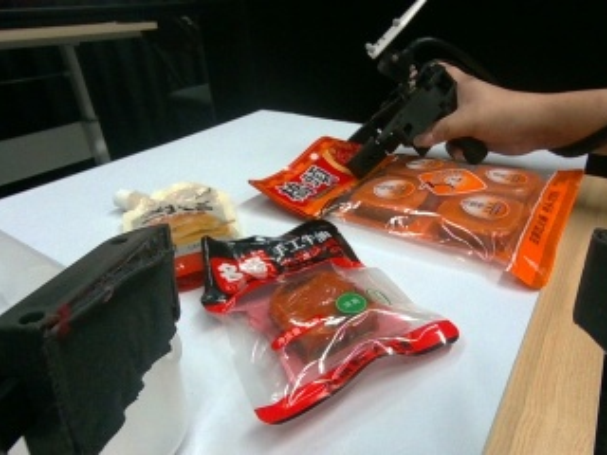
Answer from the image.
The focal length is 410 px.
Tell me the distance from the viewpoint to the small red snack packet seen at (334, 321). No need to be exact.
0.22 m
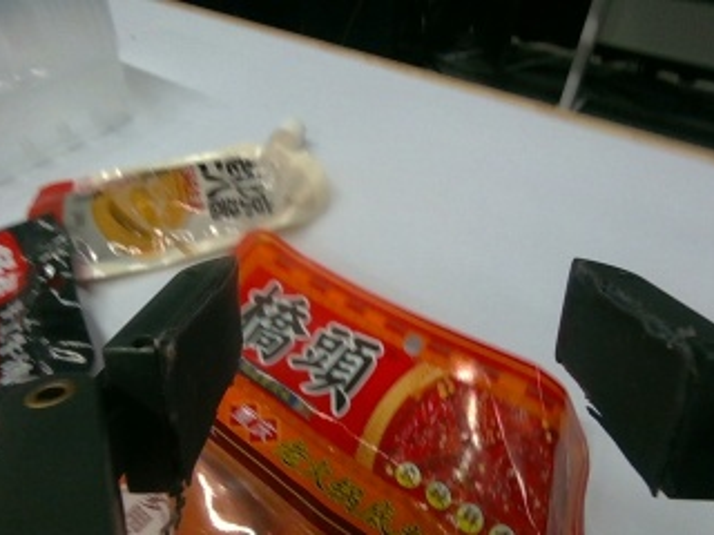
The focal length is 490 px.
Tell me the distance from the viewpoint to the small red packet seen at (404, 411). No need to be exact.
0.18 m
